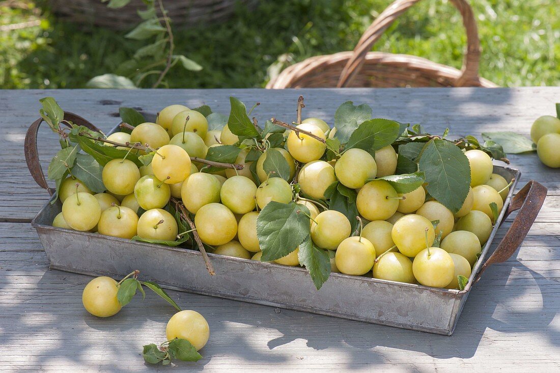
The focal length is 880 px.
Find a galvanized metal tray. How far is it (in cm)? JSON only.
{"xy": [280, 278], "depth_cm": 68.9}
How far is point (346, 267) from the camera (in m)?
0.667
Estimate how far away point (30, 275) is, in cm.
75.4
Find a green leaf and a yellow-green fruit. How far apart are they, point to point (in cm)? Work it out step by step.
Green leaf: at (446, 173), depth ≈ 71.8 cm
Yellow-green fruit: at (356, 168), depth ≈ 69.5 cm
Difference across the image ≈ 7.6 cm
Depth difference = 71.8 - 69.5 = 2.3 cm
Distance = √(difference across the image² + depth difference²) = √(7.6² + 2.3²) = 7.9 cm
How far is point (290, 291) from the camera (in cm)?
69.6
